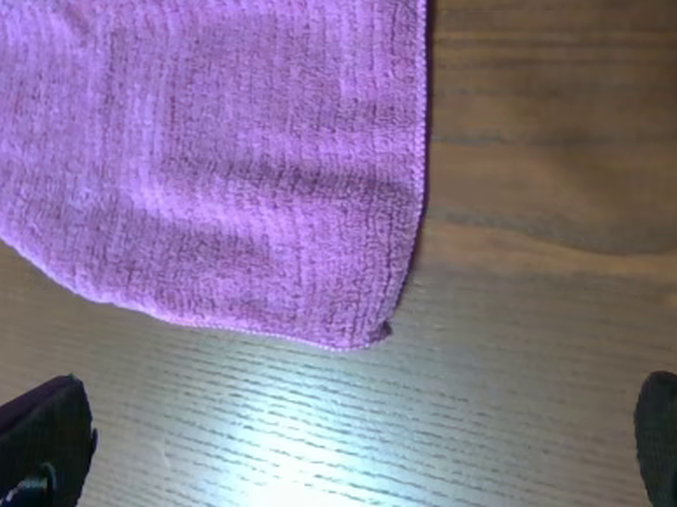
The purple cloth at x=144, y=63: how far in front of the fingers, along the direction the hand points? About 18.0 cm.
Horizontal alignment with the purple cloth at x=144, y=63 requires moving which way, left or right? Left.
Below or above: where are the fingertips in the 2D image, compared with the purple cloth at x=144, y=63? Below.
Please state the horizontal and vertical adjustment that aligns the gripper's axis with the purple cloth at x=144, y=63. Left by 9.4 cm, up by 2.7 cm.
